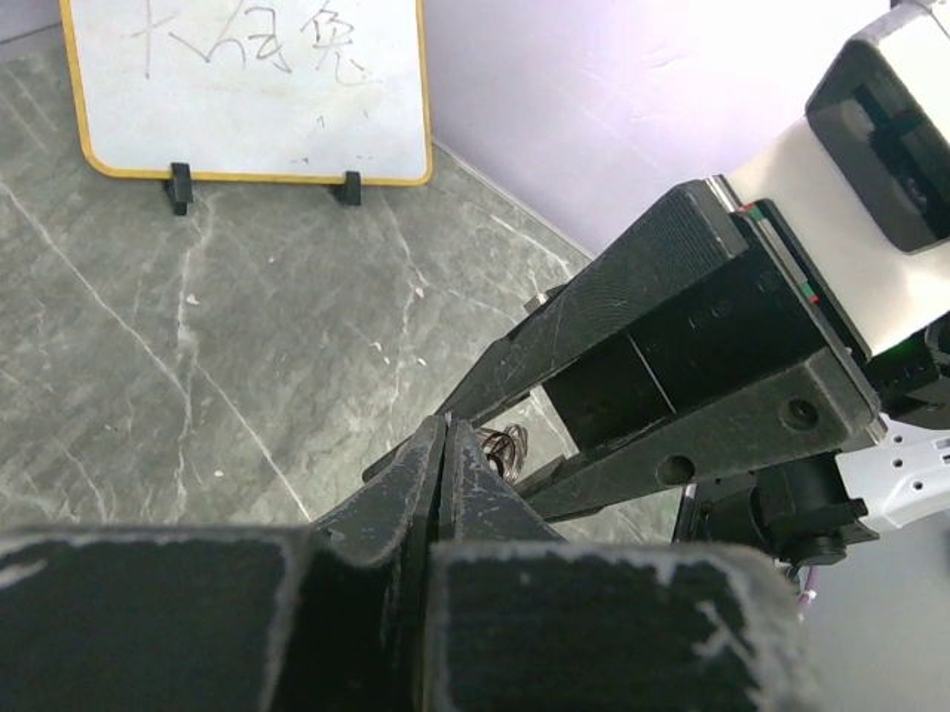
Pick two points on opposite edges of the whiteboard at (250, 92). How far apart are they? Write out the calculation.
True size ≈ 29.7 cm
Opposite edges: (74, 92), (426, 92)
Size in the image = 426 - 74 = 352 px
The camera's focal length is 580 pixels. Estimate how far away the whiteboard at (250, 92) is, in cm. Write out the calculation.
Depth = focal length × true size / size in the image = 580 × 29.7 / 352 = 48.9 cm
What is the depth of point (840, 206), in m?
0.138
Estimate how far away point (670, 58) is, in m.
0.561
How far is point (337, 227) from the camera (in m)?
0.540
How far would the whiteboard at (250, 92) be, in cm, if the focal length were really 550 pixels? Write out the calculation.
Depth = focal length × true size / size in the image = 550 × 29.7 / 352 = 46.4 cm
